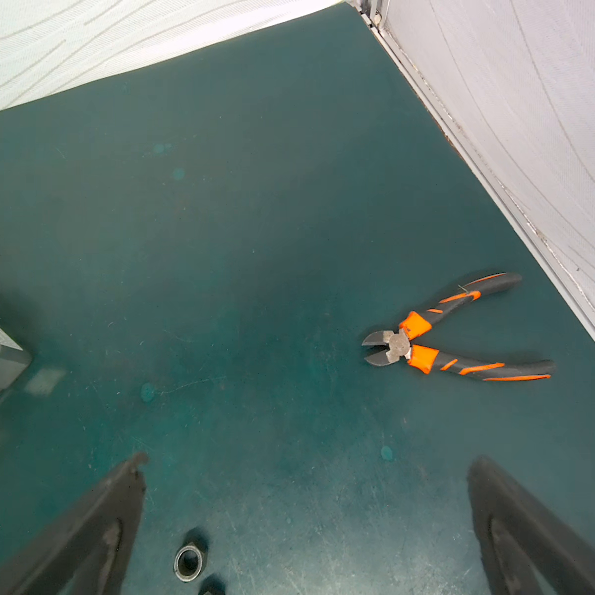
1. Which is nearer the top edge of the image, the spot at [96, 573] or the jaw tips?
the jaw tips
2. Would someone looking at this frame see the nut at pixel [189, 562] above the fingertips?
no
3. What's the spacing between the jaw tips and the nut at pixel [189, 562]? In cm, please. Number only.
23.2
